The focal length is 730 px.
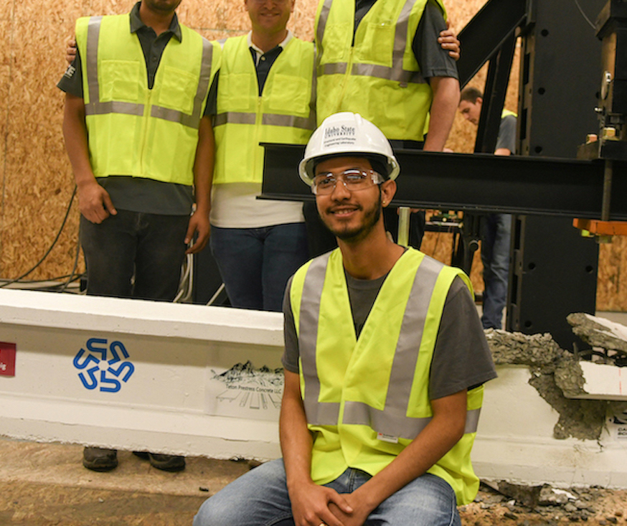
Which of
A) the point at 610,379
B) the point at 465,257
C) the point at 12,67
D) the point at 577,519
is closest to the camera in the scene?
the point at 610,379

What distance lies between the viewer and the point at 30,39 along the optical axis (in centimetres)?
787

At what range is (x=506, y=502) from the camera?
303 cm

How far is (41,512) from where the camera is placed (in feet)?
8.91

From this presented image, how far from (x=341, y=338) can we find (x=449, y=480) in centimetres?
50

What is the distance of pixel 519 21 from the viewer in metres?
3.26

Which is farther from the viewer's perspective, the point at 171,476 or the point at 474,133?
the point at 474,133

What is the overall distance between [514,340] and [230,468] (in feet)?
4.90

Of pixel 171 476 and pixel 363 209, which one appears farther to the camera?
pixel 171 476

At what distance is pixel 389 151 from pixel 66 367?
133 centimetres

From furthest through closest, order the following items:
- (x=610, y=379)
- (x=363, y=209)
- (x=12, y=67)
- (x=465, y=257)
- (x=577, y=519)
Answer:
(x=12, y=67) > (x=465, y=257) > (x=577, y=519) > (x=610, y=379) > (x=363, y=209)

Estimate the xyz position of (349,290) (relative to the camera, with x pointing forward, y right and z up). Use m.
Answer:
(2.14, 0.11, -0.08)

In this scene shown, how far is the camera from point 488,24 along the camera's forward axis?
10.9ft

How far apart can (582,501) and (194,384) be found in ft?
5.56

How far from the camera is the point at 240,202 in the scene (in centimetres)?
315

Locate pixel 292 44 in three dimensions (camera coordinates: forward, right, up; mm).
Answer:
(3208, -94, 972)

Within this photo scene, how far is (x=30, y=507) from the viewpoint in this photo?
2.74 m

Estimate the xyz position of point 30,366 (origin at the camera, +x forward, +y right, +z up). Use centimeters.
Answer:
(252, -98, -36)

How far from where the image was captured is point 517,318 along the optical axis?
3156 millimetres

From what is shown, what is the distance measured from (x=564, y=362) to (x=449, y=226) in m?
3.73

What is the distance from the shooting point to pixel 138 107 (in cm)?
310

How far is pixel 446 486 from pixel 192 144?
6.14 feet
